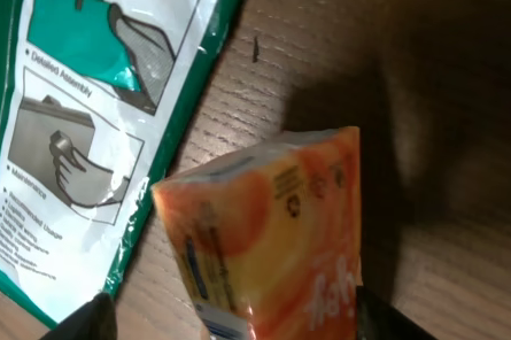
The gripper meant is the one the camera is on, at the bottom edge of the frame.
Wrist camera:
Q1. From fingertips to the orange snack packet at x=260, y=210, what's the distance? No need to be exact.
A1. approximately 4 cm

